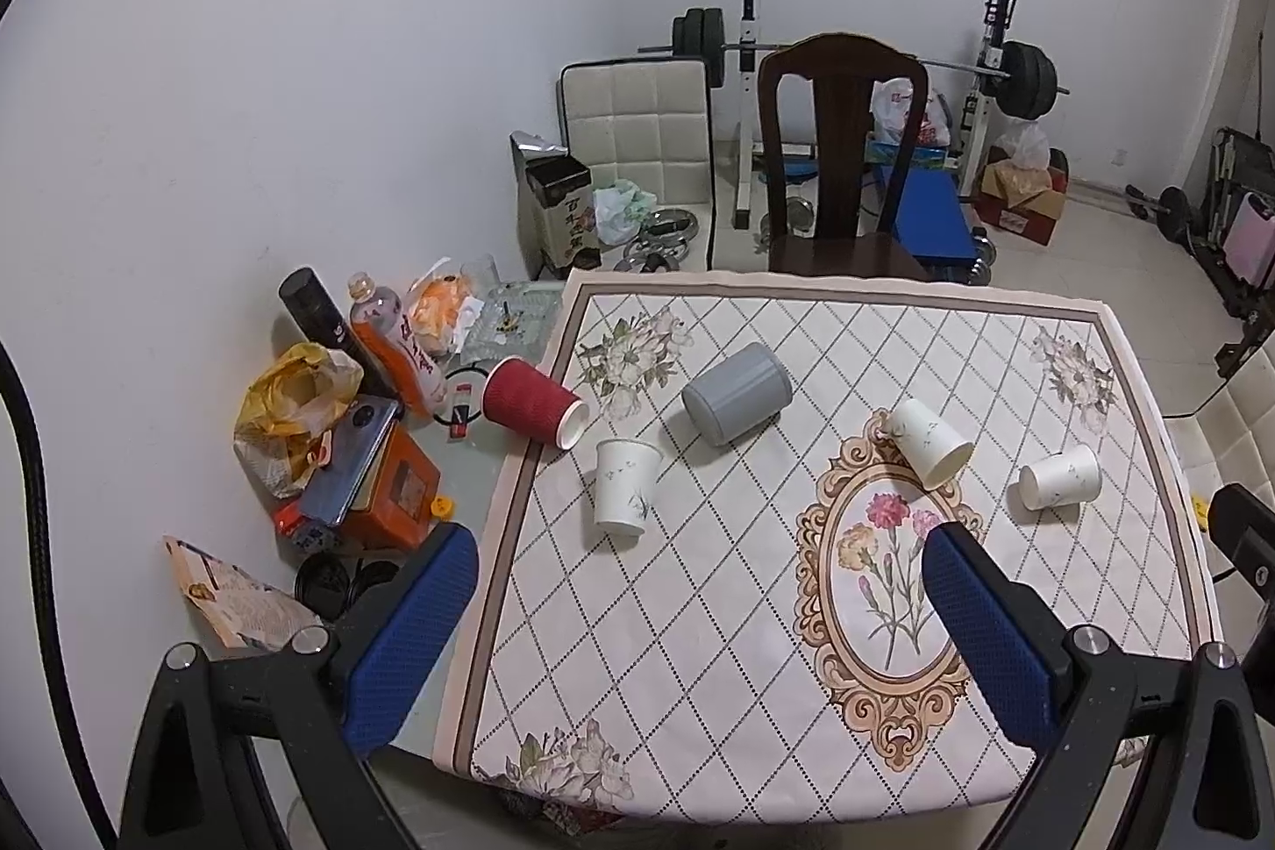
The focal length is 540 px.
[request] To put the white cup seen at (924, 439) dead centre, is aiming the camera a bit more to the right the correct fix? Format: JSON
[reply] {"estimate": "yes"}
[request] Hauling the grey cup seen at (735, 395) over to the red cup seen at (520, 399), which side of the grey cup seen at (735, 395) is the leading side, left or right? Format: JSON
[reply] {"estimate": "left"}
